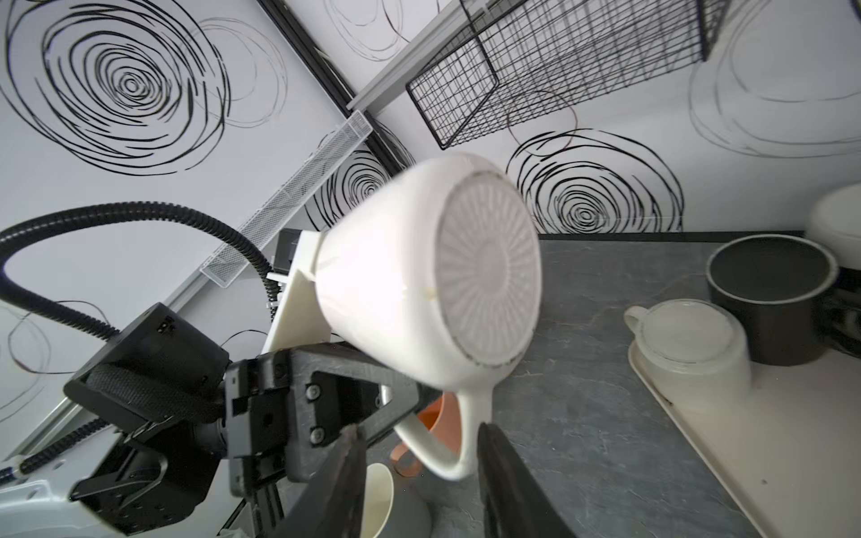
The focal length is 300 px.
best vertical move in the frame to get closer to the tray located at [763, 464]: down
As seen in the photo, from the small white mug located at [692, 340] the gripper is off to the left.
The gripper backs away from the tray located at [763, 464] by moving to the left.
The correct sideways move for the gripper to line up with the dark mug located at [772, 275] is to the right.
